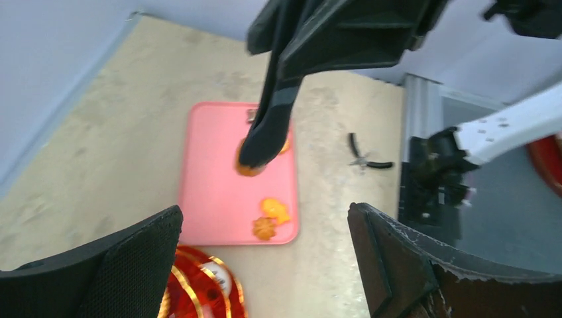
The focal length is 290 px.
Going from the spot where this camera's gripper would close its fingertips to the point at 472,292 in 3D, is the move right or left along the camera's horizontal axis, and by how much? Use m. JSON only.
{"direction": "right", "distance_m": 0.047}

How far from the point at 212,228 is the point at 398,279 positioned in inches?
17.89

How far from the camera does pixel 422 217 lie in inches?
22.02

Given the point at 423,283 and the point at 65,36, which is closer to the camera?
the point at 423,283

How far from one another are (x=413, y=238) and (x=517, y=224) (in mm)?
668

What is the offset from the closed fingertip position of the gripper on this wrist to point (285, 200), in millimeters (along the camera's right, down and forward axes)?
(9, 50, 403)

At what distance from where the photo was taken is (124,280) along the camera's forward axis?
0.094m

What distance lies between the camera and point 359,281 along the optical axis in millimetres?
504

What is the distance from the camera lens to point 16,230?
470 millimetres

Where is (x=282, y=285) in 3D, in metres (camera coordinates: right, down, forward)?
(-0.004, 0.212, 0.485)

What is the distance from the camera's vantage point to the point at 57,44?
0.555 metres

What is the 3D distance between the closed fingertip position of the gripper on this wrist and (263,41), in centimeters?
9.1

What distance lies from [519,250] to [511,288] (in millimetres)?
686

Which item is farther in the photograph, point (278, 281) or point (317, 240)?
point (317, 240)

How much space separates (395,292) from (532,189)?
0.739 metres

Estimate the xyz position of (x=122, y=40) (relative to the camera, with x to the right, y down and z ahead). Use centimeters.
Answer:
(-39.2, -29.4, 68.1)

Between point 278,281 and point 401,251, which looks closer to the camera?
point 401,251

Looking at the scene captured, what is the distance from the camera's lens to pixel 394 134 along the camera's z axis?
658 mm

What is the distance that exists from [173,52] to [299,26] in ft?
2.062

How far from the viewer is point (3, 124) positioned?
1.625 ft

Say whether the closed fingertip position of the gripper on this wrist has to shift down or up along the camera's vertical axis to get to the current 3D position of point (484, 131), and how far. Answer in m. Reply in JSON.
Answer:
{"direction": "up", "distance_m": 0.071}

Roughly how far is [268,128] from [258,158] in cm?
2.6

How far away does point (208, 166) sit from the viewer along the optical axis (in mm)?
562

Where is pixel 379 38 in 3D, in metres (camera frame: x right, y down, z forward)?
(0.054, -0.071, 0.163)

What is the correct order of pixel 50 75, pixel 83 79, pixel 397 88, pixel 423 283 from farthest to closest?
pixel 397 88, pixel 83 79, pixel 50 75, pixel 423 283

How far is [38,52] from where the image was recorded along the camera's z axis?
52.2 cm

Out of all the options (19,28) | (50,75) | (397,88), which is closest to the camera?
(19,28)
